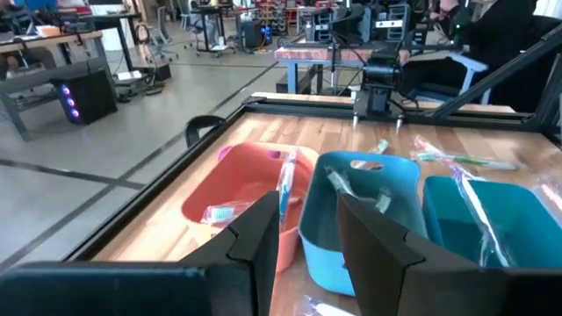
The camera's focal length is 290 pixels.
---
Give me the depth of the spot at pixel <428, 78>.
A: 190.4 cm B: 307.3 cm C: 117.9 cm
A: 190.4 cm
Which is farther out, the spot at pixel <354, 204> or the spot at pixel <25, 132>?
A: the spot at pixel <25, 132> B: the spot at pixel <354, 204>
A: the spot at pixel <25, 132>
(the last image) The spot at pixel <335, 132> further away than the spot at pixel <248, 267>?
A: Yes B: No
A: Yes
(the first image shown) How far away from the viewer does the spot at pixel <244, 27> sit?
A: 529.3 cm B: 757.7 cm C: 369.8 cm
A: 529.3 cm
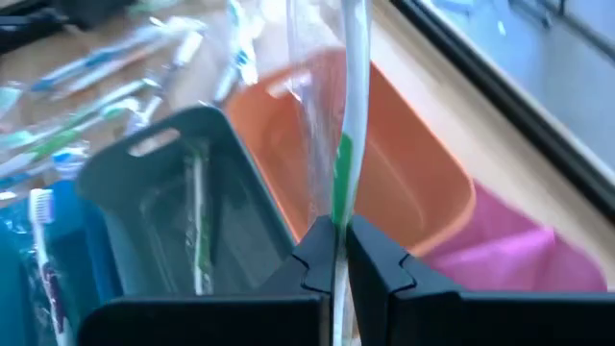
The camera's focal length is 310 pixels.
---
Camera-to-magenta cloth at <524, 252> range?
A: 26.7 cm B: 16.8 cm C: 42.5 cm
A: 26.7 cm
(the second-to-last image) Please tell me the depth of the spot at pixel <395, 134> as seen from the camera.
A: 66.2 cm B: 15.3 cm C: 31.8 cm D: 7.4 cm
A: 66.2 cm
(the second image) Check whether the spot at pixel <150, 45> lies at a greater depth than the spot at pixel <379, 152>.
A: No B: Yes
B: Yes
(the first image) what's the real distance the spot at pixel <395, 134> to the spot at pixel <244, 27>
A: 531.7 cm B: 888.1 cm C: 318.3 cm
A: 531.7 cm
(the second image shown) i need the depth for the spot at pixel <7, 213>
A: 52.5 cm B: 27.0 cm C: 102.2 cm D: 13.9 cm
B: 27.0 cm
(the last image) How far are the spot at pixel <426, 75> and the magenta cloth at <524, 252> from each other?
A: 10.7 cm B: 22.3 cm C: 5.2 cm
B: 22.3 cm
